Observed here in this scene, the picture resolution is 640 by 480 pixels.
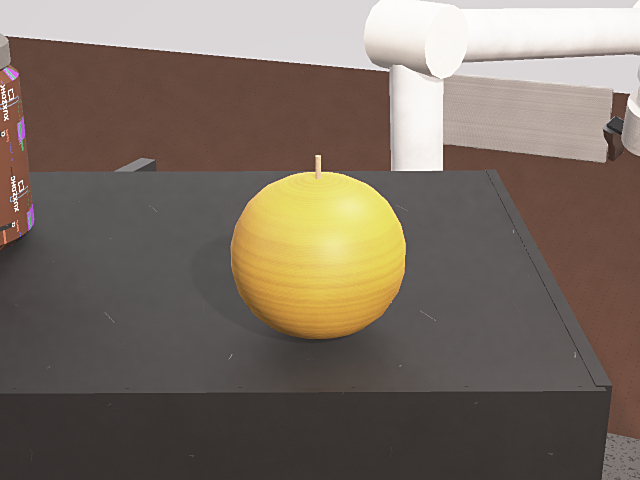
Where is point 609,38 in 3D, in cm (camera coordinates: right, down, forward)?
(29.6, -20.6, 107.6)

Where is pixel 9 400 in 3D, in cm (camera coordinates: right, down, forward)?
(-12.7, 6.6, 43.1)

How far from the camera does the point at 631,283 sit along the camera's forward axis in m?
2.949

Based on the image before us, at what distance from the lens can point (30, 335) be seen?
0.479 metres

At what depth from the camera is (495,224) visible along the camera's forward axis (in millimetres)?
612

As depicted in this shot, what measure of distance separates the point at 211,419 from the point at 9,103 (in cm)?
22.2

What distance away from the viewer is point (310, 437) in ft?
1.440

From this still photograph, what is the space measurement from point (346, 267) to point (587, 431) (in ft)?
0.400

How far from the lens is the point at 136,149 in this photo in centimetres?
416.7

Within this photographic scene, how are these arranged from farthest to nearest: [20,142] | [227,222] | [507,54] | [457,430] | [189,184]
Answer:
[507,54]
[189,184]
[227,222]
[20,142]
[457,430]

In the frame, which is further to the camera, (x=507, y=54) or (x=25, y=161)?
(x=507, y=54)

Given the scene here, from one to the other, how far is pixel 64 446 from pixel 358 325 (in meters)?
0.134

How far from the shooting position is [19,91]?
0.568 metres

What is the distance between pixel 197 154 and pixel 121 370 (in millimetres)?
3698

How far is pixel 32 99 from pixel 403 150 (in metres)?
4.246

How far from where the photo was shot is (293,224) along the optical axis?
0.438 meters

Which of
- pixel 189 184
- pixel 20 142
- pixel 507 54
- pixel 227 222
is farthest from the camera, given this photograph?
pixel 507 54

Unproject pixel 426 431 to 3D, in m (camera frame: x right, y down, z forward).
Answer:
(0.044, 0.080, 0.438)

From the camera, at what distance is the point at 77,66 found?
5601mm

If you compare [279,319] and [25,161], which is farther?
[25,161]

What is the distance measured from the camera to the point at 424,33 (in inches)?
35.45

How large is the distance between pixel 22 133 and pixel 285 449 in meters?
0.246

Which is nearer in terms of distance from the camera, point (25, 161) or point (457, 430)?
point (457, 430)
